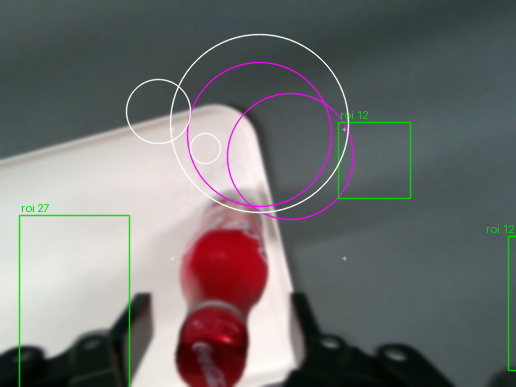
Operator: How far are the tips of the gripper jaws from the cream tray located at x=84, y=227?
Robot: 19.3 centimeters.
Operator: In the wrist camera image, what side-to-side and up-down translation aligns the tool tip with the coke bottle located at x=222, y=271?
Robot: 0.2 centimeters right, then 1.0 centimeters up.
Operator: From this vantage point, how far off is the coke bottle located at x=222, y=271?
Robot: 17.3 centimeters.
